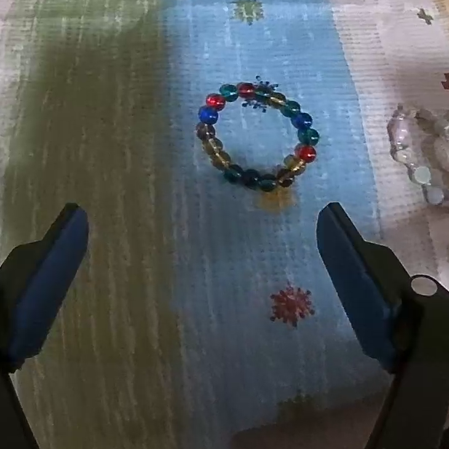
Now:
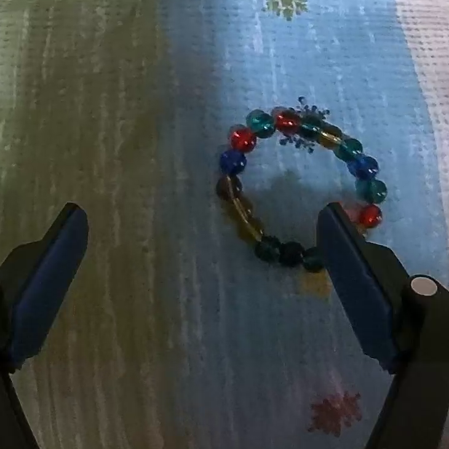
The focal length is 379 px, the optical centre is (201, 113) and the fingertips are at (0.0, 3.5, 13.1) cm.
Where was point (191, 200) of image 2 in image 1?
[180, 141]
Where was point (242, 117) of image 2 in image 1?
[215, 89]
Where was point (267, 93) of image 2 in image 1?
[234, 73]
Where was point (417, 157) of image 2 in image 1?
[344, 117]
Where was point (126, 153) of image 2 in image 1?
[136, 111]
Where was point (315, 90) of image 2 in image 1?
[268, 71]
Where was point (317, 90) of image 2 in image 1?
[269, 71]
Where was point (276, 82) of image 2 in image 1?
[240, 66]
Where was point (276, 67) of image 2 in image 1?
[240, 56]
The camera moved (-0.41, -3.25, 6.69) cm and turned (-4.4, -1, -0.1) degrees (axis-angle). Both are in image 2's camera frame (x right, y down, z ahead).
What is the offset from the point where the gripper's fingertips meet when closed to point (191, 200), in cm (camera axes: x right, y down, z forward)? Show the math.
Match in image 1: (180, 141)
Lens distortion: small
With the camera's turn undone = (180, 141) rotated by (4.4, 1, 0.1) degrees = (187, 112)
Disparity in y = 112 - 200 = -88 px
Pixels from centre = 112 - 113 = -1 px
Depth = (focal length * move down - pixels from centre * move ahead) / disparity = (379 * (-3.25) - (-1) * 6.69) / (-88) = (-1231.75 - (-6.69)) / (-88) = -1225.06 / (-88) = 13.9 cm
Right of the camera = (x - centre x) * depth / focal length = (191 - 201) * 13.9 / 379 = -0.4 cm
Down from the camera = (y - centre y) * depth / focal length = (200 - 113) * 13.9 / 379 = 3.2 cm
Offset = (right, down, depth) - fingertips = (-0.4, 3.2, 13.9) - (0.0, 3.5, 13.1) = (-0.4, -0.3, 0.8) cm
Would closing now pinch that exact spot? maybe
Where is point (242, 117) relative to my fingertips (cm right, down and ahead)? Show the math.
Match in image 1: (215, 89)
Lens distortion: small
With the camera's turn undone = (215, 89) rotated by (4.4, 1, 0.1) degrees = (222, 60)
Disparity in y = 60 - 117 = -57 px
Pixels from centre = 60 - 113 = -53 px
Depth = (focal length * move down - pixels from centre * move ahead) / disparity = (379 * (-3.25) - (-53) * 6.69) / (-57) = (-1231.75 - (-354.57)) / (-57) = -877.18 / (-57) = 15.4 cm
Right of the camera = (x - centre x) * depth / focal length = (242 - 201) * 15.4 / 379 = 1.7 cm
Down from the camera = (y - centre y) * depth / focal length = (117 - 113) * 15.4 / 379 = 0.2 cm
Offset = (right, down, depth) - fingertips = (1.7, 0.2, 15.4) - (0.0, 3.5, 13.1) = (1.7, -3.3, 2.3) cm
Would closing now pinch that exact spot? no
